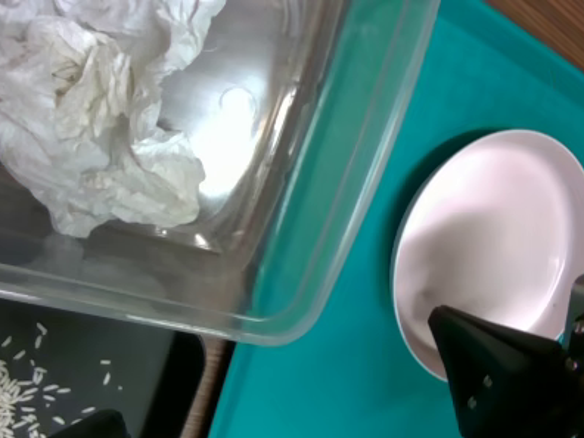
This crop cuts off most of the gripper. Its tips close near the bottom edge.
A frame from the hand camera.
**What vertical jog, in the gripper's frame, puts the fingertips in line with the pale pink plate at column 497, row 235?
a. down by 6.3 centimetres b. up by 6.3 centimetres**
a. down by 6.3 centimetres

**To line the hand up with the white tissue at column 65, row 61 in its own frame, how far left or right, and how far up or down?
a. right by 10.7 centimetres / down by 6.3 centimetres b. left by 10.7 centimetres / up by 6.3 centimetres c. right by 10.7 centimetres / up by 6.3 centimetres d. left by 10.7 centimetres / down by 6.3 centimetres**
b. left by 10.7 centimetres / up by 6.3 centimetres

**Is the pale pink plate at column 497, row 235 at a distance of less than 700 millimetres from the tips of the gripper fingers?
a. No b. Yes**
b. Yes

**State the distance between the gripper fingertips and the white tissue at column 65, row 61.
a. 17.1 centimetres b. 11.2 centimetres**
a. 17.1 centimetres

